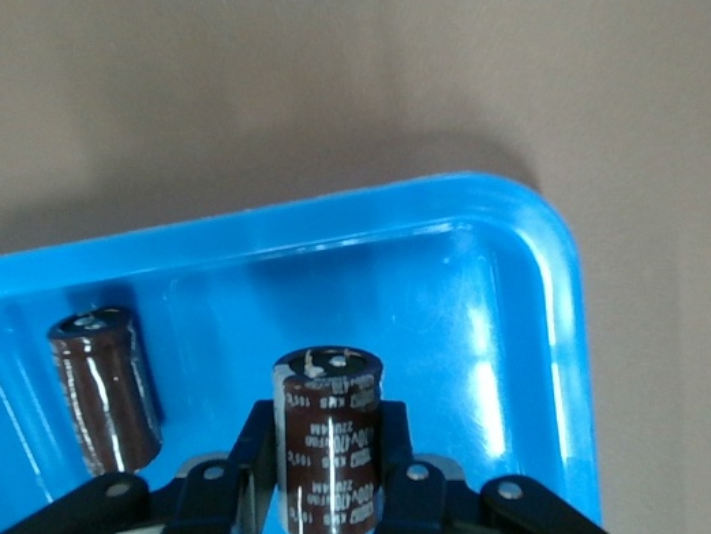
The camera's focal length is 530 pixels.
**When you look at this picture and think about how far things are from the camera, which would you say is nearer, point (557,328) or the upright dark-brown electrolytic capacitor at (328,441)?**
It looks like the upright dark-brown electrolytic capacitor at (328,441) is nearer.

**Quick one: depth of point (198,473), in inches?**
4.7 inches or so.

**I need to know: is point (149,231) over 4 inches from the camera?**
Yes.

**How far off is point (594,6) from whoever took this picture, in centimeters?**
16.6 centimeters.

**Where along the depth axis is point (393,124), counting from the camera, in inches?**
About 7.3 inches from the camera.

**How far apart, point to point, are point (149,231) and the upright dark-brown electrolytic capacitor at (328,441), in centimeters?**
roughly 8.6 centimeters

